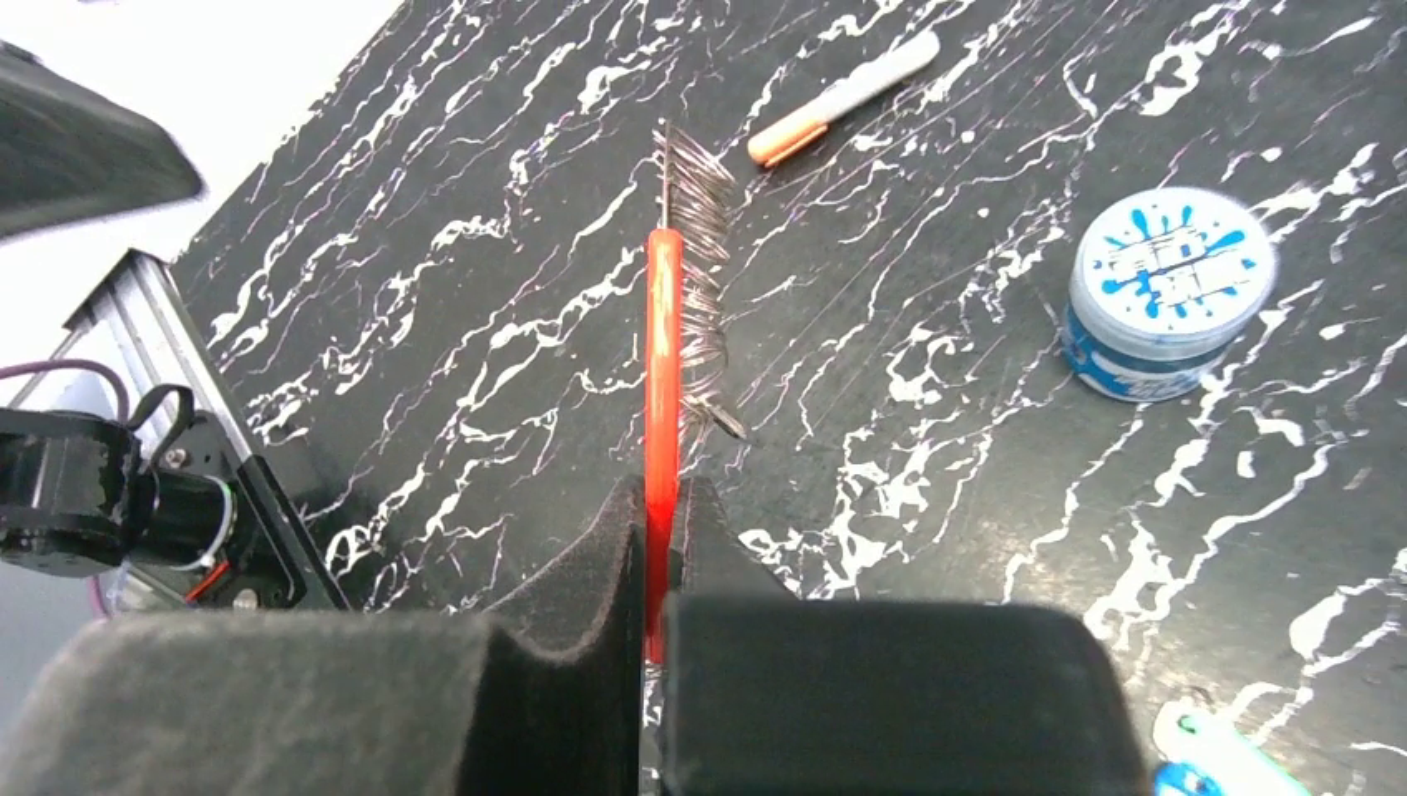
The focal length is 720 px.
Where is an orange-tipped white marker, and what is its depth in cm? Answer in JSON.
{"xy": [803, 125], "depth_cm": 40.5}
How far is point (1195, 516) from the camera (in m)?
0.29
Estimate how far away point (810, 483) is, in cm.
35.8
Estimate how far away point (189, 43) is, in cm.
56.9
